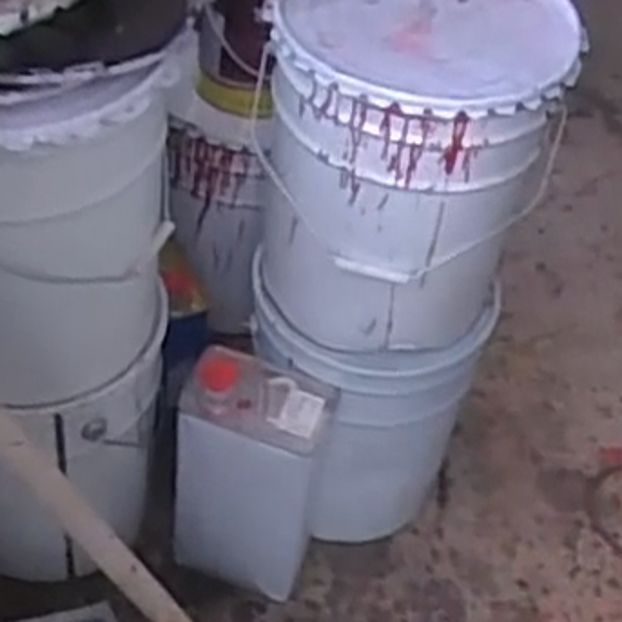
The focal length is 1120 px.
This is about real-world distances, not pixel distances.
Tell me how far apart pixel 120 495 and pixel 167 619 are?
16.09 inches

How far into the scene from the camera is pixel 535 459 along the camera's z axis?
1.618 m

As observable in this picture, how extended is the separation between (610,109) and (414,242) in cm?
123.6

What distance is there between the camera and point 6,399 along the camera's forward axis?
3.637 feet

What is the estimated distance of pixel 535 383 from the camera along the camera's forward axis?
1717 mm

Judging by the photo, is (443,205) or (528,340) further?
(528,340)

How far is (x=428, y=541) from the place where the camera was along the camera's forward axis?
1.518m

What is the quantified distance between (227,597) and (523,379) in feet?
1.894

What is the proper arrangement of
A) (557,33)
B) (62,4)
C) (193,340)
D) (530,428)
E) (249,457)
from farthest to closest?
(530,428) → (193,340) → (249,457) → (557,33) → (62,4)

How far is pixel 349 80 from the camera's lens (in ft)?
3.224

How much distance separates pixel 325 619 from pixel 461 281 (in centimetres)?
49.4

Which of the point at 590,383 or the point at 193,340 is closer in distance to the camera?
the point at 193,340

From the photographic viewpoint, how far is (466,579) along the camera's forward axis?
1.478 meters

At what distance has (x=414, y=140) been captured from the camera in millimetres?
1008

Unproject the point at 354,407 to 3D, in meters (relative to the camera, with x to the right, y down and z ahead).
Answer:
(0.049, 0.109, 1.285)

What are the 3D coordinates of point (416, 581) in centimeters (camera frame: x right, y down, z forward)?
(13.6, 34.8, 147.1)

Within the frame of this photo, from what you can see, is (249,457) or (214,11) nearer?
(249,457)

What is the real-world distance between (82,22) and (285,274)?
0.395 metres

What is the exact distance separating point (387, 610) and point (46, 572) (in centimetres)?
42.9

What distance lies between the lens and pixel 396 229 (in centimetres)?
109.8

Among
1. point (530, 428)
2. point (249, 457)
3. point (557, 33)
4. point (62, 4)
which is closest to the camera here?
point (62, 4)

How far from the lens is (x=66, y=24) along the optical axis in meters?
0.896

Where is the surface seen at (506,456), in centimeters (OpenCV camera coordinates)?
(28.0, 20.6, 162.0)
